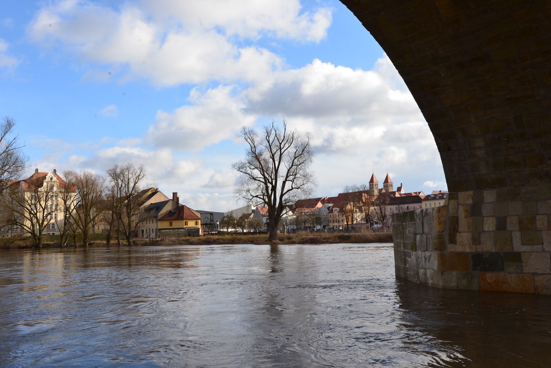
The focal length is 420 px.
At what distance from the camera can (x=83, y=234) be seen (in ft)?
161

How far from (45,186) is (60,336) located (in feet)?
160

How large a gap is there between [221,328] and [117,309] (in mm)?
2131

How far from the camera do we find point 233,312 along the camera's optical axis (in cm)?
566

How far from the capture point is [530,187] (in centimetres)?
675

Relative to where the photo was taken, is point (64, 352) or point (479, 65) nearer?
point (64, 352)

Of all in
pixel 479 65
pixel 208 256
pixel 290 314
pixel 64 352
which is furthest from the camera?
pixel 208 256

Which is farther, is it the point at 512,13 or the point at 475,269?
the point at 475,269

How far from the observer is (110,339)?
14.0ft

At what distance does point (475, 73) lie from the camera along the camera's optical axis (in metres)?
6.58

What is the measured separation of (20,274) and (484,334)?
12.9 meters

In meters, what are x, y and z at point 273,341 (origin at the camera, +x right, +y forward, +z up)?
(-0.02, 4.07, -1.51)

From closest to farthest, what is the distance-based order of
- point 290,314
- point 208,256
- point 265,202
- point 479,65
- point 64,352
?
point 64,352 < point 290,314 < point 479,65 < point 208,256 < point 265,202

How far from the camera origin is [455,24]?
6145 millimetres

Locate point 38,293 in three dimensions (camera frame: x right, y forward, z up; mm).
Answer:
(-4528, 8109, -2090)

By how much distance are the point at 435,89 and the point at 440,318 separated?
387cm

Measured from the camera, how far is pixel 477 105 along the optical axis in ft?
22.4

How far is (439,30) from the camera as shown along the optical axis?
6.31 meters

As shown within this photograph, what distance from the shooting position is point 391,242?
105 ft

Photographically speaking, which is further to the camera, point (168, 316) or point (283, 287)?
point (283, 287)

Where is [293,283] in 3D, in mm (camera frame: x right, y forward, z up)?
(370, 8891, -2092)

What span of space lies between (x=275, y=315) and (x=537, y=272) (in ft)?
13.9

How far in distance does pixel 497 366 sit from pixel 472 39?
4828 millimetres
